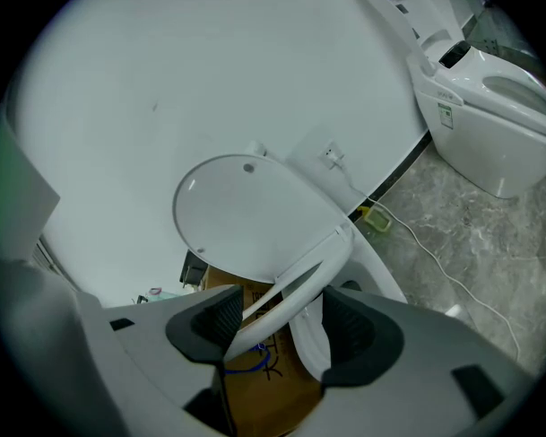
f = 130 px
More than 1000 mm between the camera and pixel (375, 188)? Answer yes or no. no
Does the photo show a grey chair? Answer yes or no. no
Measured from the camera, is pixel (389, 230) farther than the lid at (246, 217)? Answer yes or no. yes
